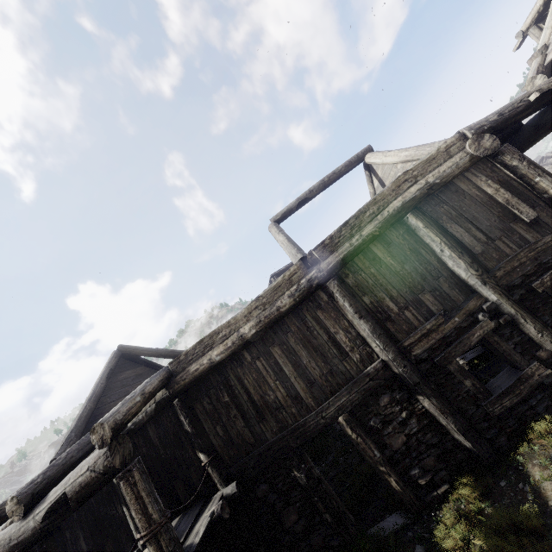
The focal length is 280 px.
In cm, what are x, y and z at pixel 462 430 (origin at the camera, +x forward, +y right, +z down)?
(543, 367, 304)

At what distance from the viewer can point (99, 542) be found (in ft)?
22.5

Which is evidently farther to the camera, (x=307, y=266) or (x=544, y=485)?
(x=307, y=266)

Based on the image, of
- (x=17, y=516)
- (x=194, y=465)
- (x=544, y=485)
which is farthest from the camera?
(x=194, y=465)

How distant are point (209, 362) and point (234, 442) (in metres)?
1.90

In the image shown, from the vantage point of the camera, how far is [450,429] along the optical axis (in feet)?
18.1

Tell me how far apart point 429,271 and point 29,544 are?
9.15 metres

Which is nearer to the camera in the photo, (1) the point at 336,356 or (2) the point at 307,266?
(1) the point at 336,356

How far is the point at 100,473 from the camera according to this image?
15.1 ft

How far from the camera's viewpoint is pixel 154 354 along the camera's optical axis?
13.1 meters

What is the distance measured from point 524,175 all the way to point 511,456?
567 cm

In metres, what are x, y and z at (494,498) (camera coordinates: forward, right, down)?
(4.73, 3.74, 3.82)

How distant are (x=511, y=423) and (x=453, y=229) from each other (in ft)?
13.1

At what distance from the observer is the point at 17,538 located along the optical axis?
15.7 ft

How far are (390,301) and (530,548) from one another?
406 centimetres

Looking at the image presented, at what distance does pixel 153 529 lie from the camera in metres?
4.33

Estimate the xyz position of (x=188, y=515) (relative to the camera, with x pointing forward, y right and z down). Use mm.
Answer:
(6043, -1917, 5240)

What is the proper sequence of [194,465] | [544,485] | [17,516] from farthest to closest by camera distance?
[194,465]
[17,516]
[544,485]

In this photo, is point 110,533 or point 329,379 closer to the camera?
point 329,379

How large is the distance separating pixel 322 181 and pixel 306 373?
8184 mm

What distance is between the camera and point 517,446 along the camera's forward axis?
518 centimetres

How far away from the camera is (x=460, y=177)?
626cm

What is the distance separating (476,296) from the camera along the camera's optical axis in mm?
5844
